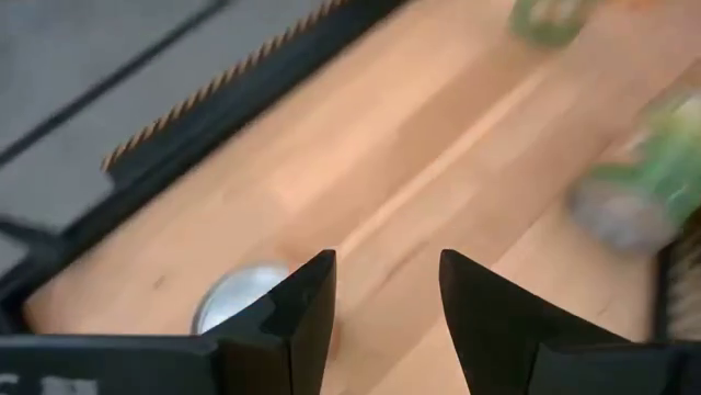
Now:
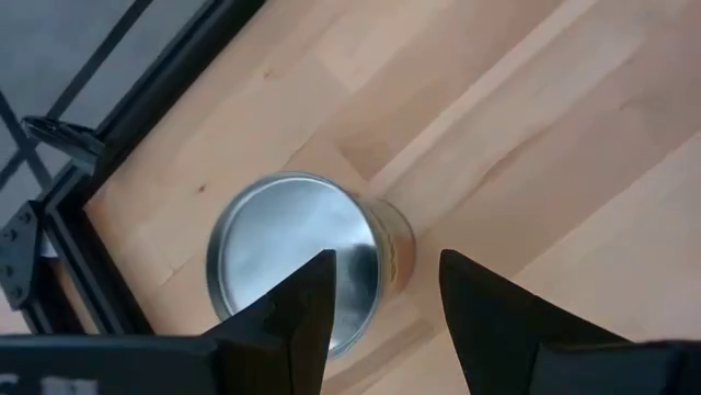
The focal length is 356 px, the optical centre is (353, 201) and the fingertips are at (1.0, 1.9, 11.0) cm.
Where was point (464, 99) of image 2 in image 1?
[375, 217]
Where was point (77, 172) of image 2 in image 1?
[34, 265]
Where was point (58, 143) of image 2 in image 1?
[19, 234]
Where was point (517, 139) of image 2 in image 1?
[409, 248]
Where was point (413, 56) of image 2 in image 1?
[339, 188]
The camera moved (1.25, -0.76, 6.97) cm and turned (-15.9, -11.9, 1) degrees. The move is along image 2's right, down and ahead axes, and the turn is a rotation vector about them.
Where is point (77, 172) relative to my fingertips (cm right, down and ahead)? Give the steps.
Match in image 1: (34, 265)
Lens distortion: small
Without the rotation = (34, 265) rotated by (15.9, 11.9, -1) degrees = (151, 167)
Shift in x = 151 − 77 = 74 px
Pixels from centre = 151 − 353 = -202 px
Depth = (focal length × move right − pixels from centre × move ahead) / shift = (356 × 1.25 − (-202) × 6.97) / 74 = (445 − (-1407.94)) / 74 = 1852.94 / 74 = 25.0 cm
Right of the camera ≈ -19.7 cm
Down from the camera ≈ -2.0 cm
From the fingertips = (right, down, depth) − fingertips = (-19.7, -2.0, 25.0) − (1.0, 1.9, 11.0) = (-20.7, -3.9, 14.0) cm
Would the fingertips close on that exact spot? no
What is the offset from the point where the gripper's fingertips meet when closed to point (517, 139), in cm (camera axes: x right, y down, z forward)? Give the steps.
Match in image 1: (409, 248)
Lens distortion: small, but the parallax is too slight for a reliable depth
Depth by eye ≈ 19.2 cm
Right of the camera = (x − centre x) × depth / focal length = (517 − 353) × 19.2 / 356 = 8.8 cm
Down from the camera = (y − centre y) × depth / focal length = (139 − 201) × 19.2 / 356 = -3.3 cm
From the fingertips = (right, down, depth) − fingertips = (8.8, -3.3, 19.2) − (1.0, 1.9, 11.0) = (7.8, -5.2, 8.2) cm
Would the fingertips close on that exact spot? no
